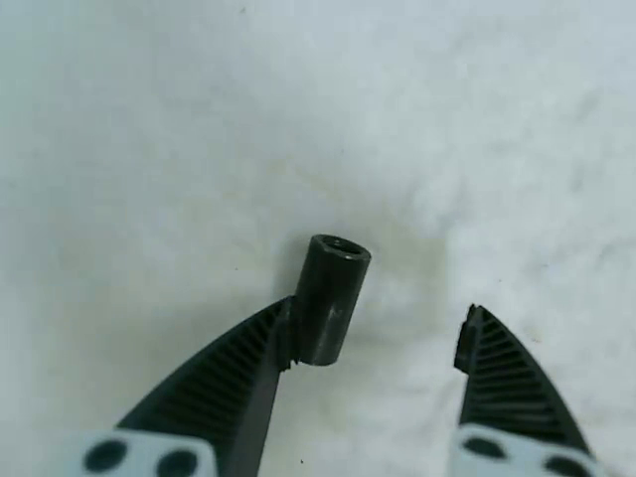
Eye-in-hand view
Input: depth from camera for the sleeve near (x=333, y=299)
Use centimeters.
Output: 13.1
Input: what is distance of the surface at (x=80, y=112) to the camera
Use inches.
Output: 6.2
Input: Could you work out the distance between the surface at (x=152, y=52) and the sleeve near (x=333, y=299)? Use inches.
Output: 4.0
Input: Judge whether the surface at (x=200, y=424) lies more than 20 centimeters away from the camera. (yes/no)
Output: no
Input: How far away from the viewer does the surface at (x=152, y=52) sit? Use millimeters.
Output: 150
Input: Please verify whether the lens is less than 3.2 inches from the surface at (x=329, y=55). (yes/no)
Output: no
